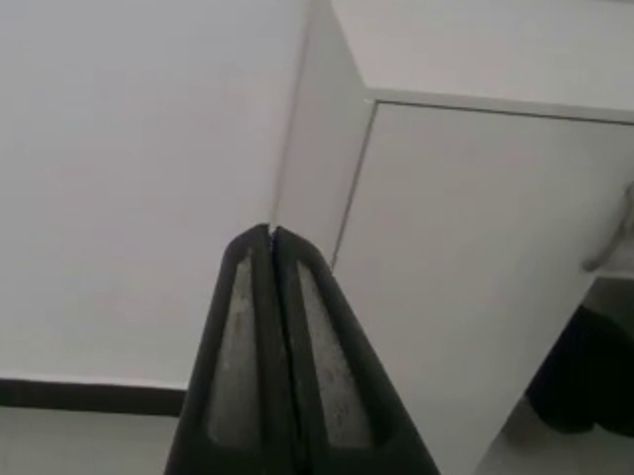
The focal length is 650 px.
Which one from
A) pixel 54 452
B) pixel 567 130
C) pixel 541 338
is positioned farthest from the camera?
pixel 54 452

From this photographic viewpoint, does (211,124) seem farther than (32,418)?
No

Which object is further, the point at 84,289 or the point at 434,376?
the point at 84,289

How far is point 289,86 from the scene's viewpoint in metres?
0.882

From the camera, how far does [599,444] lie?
1128 millimetres

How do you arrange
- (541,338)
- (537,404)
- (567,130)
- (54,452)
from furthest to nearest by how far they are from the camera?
(54,452), (537,404), (541,338), (567,130)

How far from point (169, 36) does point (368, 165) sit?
0.379 metres

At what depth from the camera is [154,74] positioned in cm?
84.5

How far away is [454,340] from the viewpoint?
76.4 cm

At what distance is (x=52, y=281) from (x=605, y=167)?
2.664ft

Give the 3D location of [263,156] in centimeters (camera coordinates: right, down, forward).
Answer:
(-8.1, -11.7, 93.9)

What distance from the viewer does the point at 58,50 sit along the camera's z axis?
0.804m

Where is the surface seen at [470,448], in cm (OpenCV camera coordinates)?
(20.8, 29.3, 92.2)

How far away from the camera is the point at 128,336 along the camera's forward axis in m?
1.129

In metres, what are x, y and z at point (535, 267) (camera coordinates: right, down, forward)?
(0.220, 0.032, 0.706)

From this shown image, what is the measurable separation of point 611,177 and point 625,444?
606 millimetres

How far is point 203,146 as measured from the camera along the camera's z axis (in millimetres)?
916

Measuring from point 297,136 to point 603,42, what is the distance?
0.349 meters

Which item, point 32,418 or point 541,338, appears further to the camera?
point 32,418

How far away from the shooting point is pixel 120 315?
1.095 m

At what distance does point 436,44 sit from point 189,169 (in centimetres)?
41.7

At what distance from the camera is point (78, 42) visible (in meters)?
0.804

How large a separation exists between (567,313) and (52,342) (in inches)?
33.09
